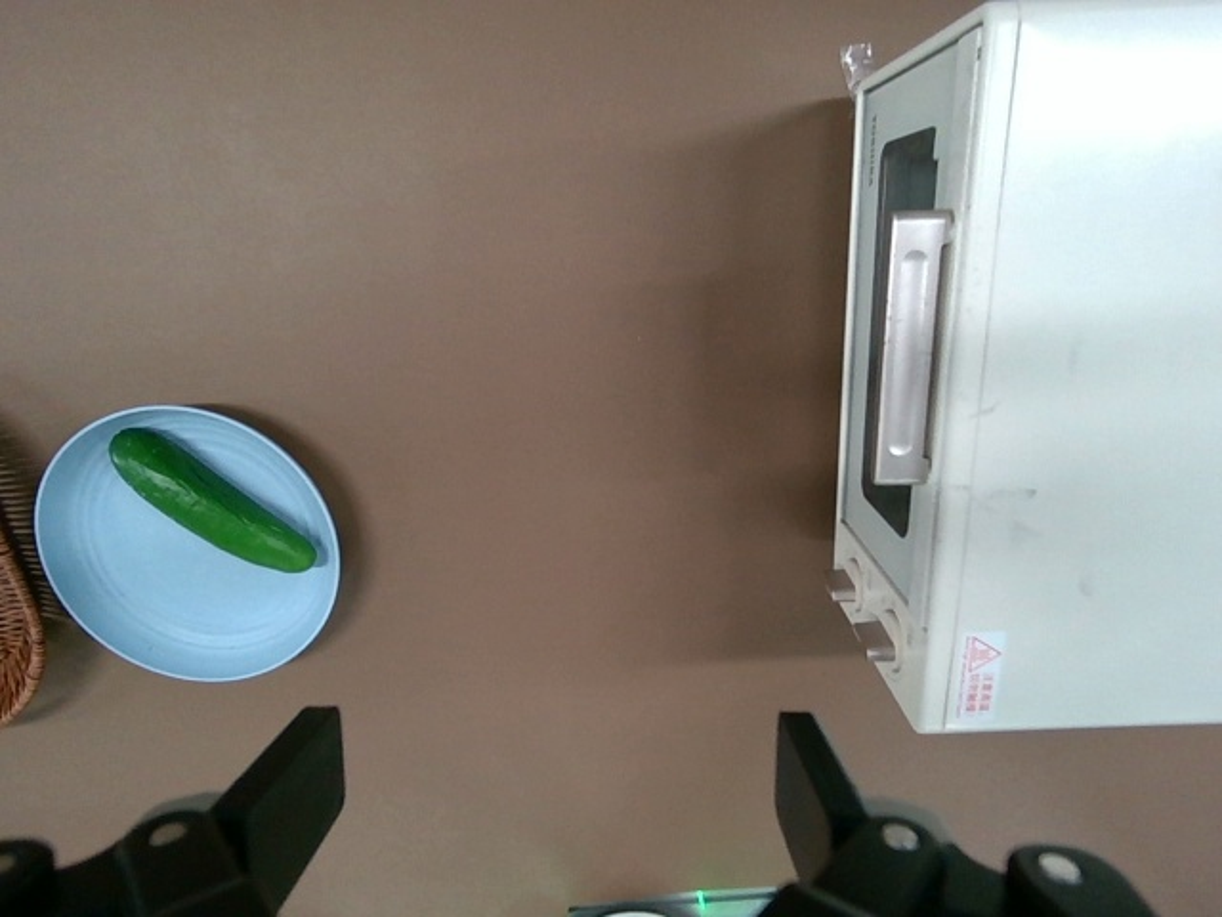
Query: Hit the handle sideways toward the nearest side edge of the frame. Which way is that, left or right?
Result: right
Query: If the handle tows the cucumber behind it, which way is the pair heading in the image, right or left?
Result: right
